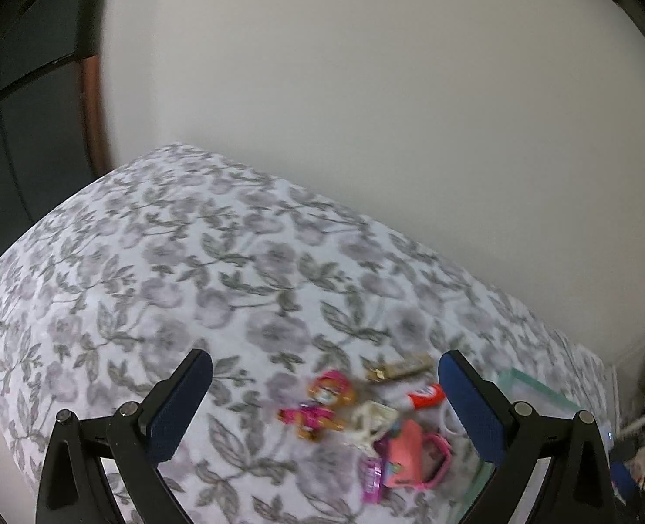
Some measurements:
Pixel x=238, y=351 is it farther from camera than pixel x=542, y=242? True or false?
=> false
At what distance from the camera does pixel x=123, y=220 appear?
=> 14.8 inches
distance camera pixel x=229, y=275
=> 13.4 inches
